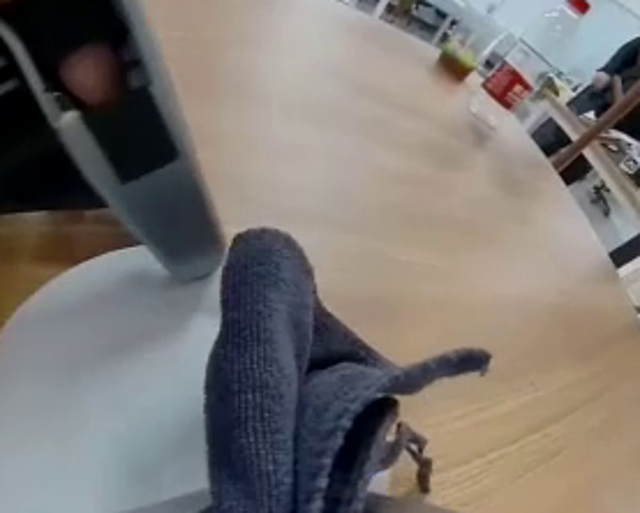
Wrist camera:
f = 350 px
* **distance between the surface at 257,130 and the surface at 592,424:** 34 cm
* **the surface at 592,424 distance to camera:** 22 cm
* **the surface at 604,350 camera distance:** 30 cm
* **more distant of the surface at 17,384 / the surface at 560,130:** the surface at 560,130
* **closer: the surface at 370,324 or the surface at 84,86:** the surface at 84,86
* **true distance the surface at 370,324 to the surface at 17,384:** 16 cm
